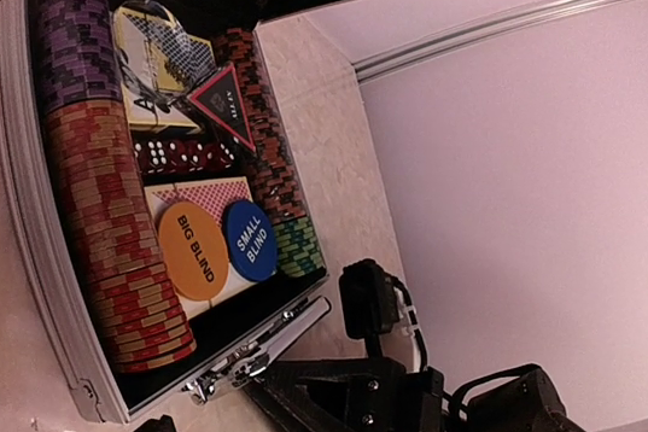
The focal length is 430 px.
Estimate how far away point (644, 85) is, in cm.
56.1
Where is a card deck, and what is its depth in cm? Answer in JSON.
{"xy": [153, 52], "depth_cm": 19.2}
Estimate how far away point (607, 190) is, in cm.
58.4
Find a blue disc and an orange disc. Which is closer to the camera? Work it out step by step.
Blue disc: pixel (250, 240), depth ≈ 24.0 cm
Orange disc: pixel (192, 249), depth ≈ 19.4 cm
Comparison: 19.4 < 24.0
Answer: orange disc
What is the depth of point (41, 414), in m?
0.124
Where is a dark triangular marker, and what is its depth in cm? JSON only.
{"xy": [226, 100], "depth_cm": 24.2}
